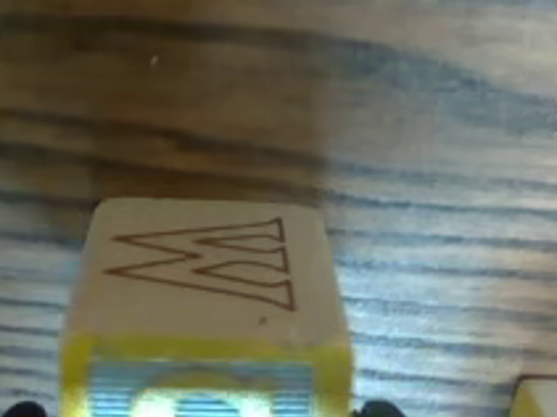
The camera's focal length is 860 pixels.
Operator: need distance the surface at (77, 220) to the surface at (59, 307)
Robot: 1.4 cm
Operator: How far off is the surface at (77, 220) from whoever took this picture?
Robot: 11.0 cm
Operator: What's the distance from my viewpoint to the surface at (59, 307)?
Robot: 11.6 cm
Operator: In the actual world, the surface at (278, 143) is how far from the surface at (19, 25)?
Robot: 3.5 cm
